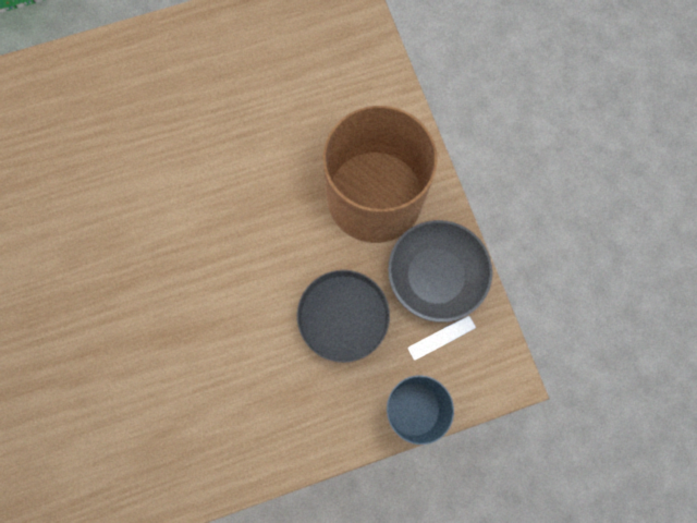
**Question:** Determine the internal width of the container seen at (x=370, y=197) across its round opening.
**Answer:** 12.8 centimetres

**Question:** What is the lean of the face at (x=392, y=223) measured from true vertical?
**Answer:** 0 degrees

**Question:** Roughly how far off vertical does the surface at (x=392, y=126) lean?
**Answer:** 0 degrees

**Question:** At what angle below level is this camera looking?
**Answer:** 76 degrees

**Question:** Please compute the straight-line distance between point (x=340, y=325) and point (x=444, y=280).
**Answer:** 15.2 centimetres

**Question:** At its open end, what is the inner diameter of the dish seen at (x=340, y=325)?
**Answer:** 11.6 centimetres

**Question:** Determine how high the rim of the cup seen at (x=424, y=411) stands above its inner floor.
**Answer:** 7.4 centimetres

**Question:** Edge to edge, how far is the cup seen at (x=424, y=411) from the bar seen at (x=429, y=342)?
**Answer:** 2.9 centimetres

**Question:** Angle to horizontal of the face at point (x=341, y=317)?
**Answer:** 0 degrees

